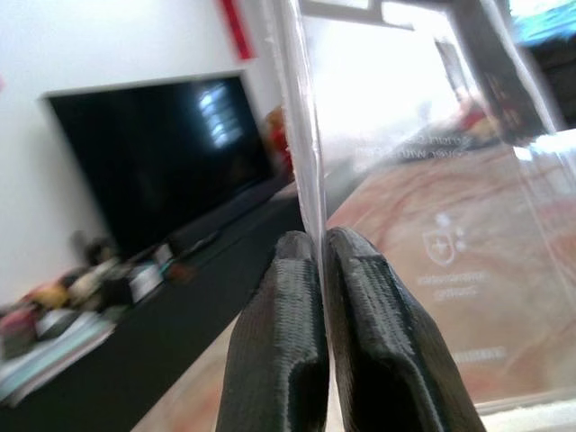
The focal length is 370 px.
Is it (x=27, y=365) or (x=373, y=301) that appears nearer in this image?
(x=373, y=301)

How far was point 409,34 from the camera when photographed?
15.3 cm

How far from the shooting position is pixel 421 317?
0.201 feet

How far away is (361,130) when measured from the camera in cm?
14.8

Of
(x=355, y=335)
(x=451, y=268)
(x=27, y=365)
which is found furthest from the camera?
(x=27, y=365)

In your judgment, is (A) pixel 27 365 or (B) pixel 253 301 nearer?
(B) pixel 253 301

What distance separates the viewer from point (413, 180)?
0.518ft

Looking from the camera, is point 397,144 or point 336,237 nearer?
point 336,237

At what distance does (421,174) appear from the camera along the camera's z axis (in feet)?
0.520

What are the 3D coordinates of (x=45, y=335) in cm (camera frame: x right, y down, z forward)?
(-58.9, 29.0, 86.2)

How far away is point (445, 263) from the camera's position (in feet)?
0.460

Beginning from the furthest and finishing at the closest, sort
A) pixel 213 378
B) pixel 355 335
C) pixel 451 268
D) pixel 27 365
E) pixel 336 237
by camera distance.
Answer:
pixel 27 365
pixel 213 378
pixel 451 268
pixel 336 237
pixel 355 335

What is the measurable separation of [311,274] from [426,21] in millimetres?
139

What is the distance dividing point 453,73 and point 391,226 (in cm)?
7.1

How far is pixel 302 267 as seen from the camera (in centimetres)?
7.0

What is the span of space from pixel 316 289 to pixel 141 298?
108.2 cm

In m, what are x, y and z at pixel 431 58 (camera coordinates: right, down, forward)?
(0.058, -0.066, 0.154)

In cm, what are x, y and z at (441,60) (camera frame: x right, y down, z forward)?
(6.3, -6.5, 15.5)

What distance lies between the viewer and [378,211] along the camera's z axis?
0.153 meters

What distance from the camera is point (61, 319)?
914mm

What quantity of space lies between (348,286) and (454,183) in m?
0.110

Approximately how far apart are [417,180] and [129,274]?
101.9 cm
